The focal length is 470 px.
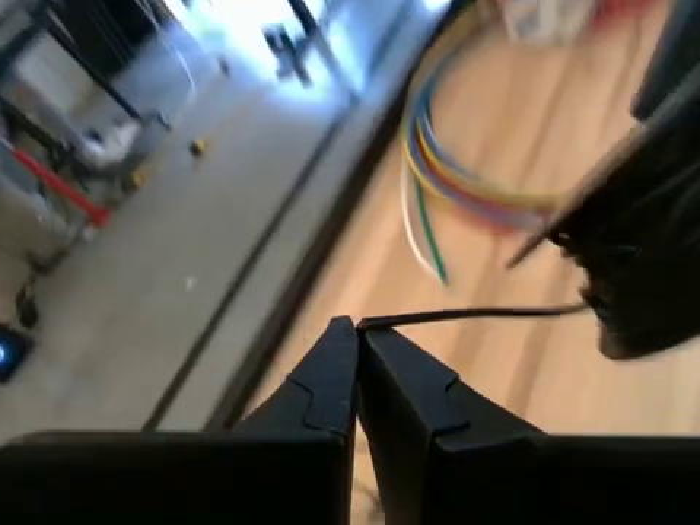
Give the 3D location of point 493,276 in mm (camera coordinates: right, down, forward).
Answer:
(101, 10, 347)

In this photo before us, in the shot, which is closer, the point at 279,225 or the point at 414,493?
the point at 414,493

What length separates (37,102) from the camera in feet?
9.601

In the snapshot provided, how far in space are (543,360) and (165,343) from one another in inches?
67.80

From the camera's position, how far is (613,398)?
269mm

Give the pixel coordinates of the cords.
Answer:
(464, 312)

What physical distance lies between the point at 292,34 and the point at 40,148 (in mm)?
1784

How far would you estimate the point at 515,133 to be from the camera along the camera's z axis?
41.8 cm

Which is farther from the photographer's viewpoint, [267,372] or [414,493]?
[267,372]

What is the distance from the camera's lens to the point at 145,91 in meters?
3.653

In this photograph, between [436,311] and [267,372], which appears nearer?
[436,311]

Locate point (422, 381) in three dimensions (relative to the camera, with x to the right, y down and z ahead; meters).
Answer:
(0.011, 0.018, 0.074)

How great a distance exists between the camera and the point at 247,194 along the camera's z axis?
2.127m

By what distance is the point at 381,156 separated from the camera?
479 millimetres

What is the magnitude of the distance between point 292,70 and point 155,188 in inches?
41.07

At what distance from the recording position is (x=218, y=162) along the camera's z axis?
8.068 ft

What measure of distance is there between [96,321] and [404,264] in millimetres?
2120

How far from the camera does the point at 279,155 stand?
2.205m
